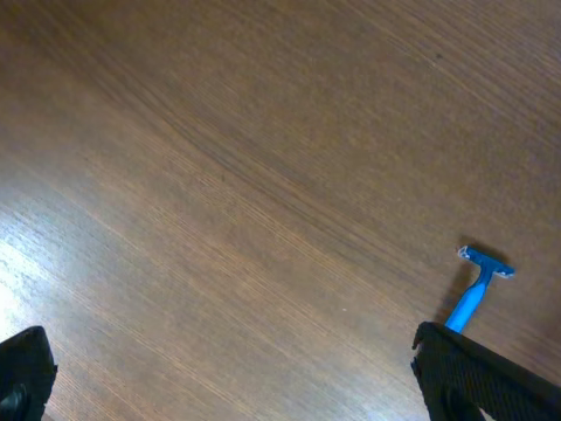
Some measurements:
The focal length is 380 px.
State the lateral offset of the blue razor with respect to the gripper tips. Give it in inches. Just the number. Positive means right.
Answer:
8.2
How much more forward travel do the fingers need to be level with the blue razor? Give it in inches. Just the number.
Answer:
7.3
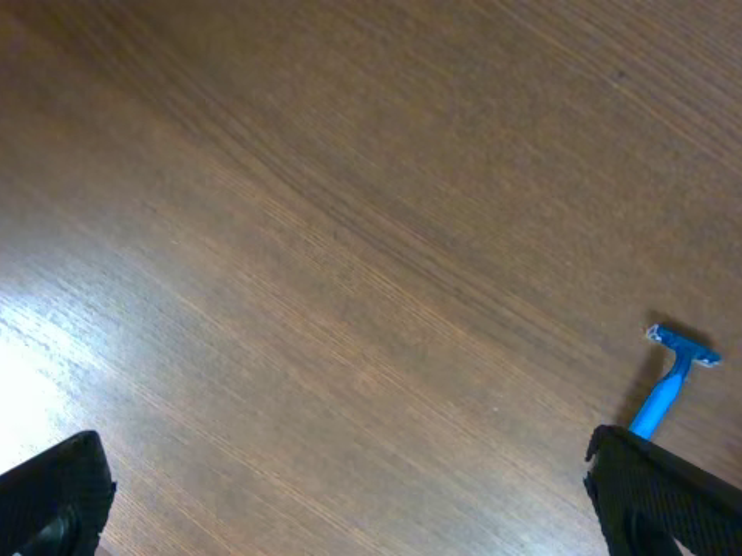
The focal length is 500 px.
State the lateral offset of the blue razor with respect to the gripper tips. Give it in inches. Just the number. Positive means right.
Answer:
8.2
How much more forward travel do the fingers need to be level with the blue razor? Give it in inches. Just the number.
Answer:
7.3
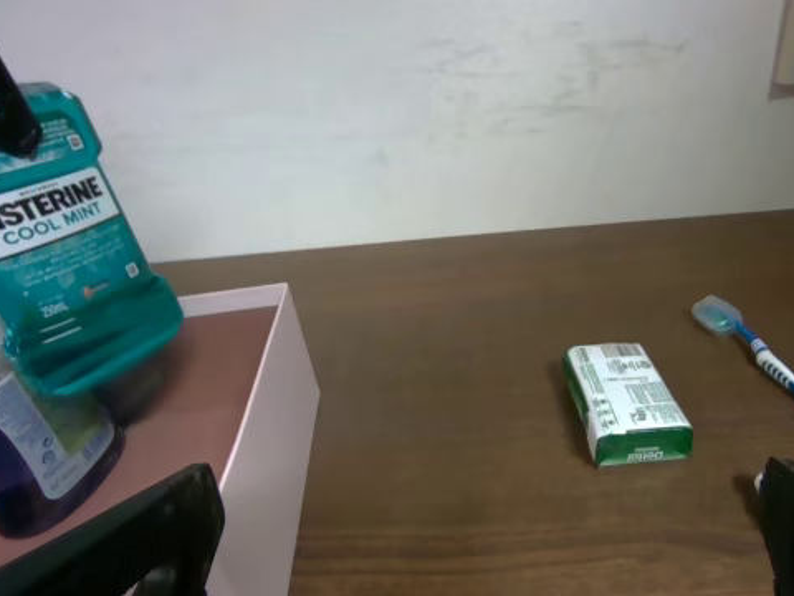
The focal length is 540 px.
State the lateral offset of the toothbrush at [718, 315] with respect to the gripper tips. Give it in inches. Just the number. Count right as positive.
Answer:
7.4
How much more forward travel do the fingers need to be level with the bottle at [38, 447]? Give it in inches. Just the number.
Answer:
6.1
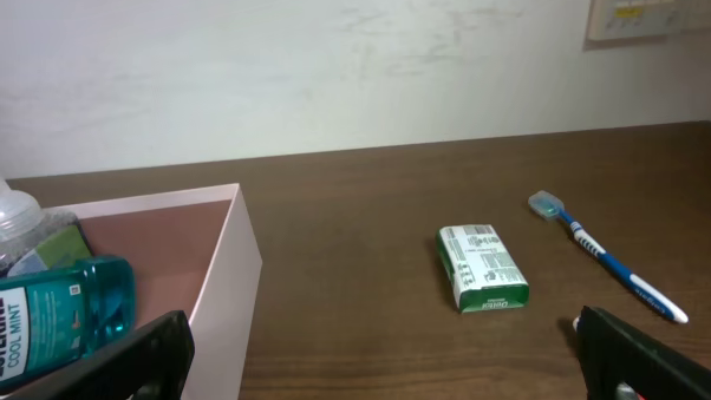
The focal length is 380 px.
State the lateral offset of the bottle at [66, 306] with respect to the gripper tips. Give it in inches. Just the number. Positive means right.
Answer:
-8.5
How much more forward travel do the fingers need to be level with the toothbrush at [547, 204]? Give it in inches. Just the number.
Answer:
12.1
